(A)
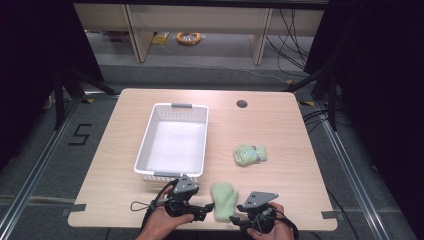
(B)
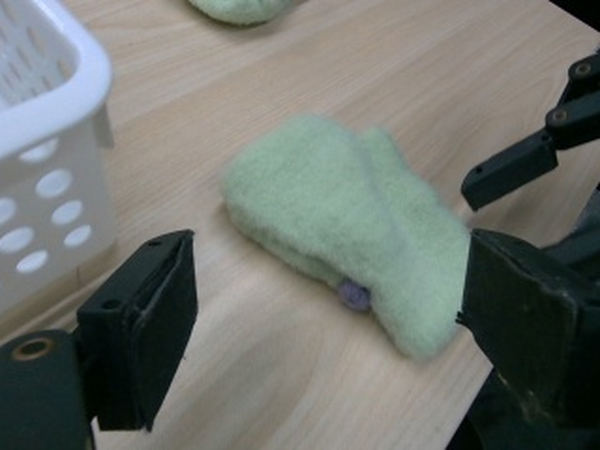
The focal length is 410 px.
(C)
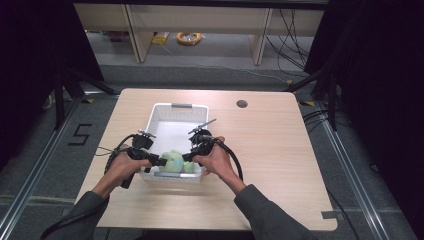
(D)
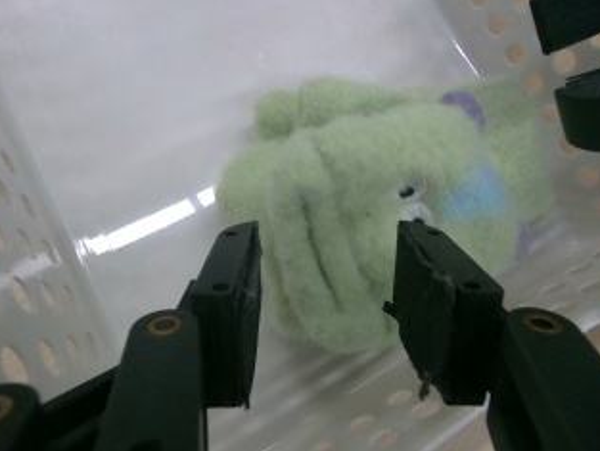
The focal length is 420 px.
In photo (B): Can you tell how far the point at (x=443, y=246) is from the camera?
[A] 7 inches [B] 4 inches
A
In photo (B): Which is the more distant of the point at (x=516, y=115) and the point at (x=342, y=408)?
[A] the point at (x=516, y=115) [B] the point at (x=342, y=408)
A
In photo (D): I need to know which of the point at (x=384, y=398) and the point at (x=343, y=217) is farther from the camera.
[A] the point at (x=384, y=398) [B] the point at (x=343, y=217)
A
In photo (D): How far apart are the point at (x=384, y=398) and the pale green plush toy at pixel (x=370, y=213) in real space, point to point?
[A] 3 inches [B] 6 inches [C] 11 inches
A
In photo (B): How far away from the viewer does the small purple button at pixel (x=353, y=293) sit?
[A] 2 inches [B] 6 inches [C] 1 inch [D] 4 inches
B
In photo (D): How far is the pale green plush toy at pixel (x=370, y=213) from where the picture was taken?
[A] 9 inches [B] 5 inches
B
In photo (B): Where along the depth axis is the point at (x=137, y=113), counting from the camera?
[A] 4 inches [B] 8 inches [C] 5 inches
B
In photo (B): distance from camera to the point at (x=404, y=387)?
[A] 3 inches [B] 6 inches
B
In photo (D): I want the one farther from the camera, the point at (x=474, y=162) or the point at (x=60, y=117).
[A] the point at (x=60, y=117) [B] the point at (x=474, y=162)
A
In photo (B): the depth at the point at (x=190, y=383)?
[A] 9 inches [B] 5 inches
B
